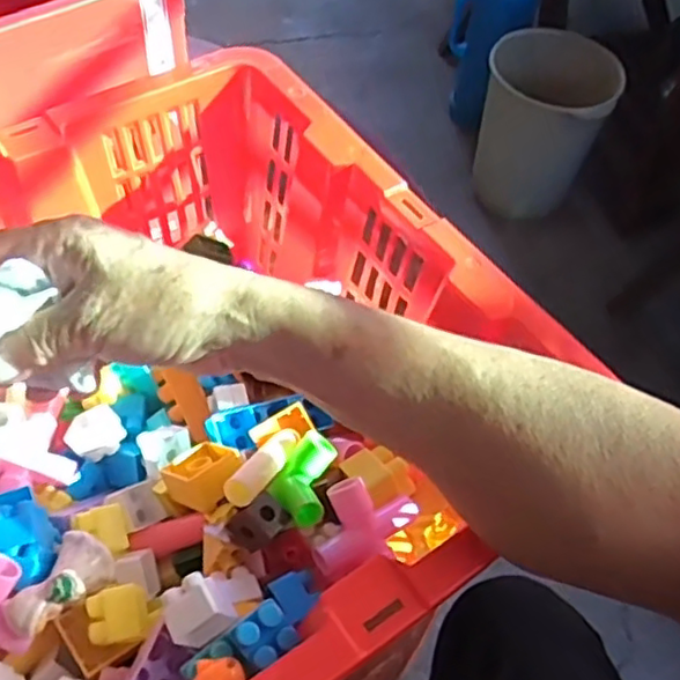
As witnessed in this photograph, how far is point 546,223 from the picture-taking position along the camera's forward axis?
1648 millimetres

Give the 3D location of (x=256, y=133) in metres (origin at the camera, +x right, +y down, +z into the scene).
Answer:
(-0.058, -0.141, 0.523)

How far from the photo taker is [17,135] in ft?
1.44

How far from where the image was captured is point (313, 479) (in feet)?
1.24

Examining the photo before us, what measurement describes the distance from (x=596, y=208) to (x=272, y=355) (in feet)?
4.95

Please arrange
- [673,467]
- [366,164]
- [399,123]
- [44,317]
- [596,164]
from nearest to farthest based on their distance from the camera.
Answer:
1. [673,467]
2. [44,317]
3. [366,164]
4. [596,164]
5. [399,123]

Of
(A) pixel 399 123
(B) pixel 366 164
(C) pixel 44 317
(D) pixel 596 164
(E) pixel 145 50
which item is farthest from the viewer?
(A) pixel 399 123

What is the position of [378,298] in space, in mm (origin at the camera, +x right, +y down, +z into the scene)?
(24, -26, 476)

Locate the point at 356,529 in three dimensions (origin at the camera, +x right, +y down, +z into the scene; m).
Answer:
(0.008, 0.094, 0.364)

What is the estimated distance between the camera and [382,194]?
1.428 feet

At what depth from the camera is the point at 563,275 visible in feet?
5.42

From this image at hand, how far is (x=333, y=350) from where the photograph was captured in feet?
0.95

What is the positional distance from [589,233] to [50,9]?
1414 mm

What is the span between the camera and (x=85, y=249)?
0.30m

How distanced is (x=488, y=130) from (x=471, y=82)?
1.094ft

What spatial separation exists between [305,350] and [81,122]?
25.2 centimetres

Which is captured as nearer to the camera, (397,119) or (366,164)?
(366,164)

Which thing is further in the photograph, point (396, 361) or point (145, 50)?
point (145, 50)

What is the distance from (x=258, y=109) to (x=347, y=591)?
342 millimetres

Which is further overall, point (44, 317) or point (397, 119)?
point (397, 119)

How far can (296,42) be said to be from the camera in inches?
80.58

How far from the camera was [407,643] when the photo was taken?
42.6 cm

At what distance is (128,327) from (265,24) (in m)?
2.08
